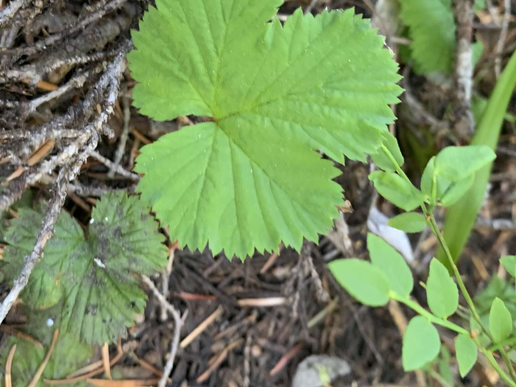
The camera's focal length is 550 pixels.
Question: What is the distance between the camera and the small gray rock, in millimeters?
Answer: 161 millimeters.

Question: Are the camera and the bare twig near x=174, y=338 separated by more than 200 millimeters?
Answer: No.

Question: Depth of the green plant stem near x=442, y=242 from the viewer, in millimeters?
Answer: 116 millimeters.

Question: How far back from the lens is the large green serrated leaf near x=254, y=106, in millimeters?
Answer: 122 millimeters.

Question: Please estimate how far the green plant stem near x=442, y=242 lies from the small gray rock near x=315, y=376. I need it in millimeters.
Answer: 67 millimeters.

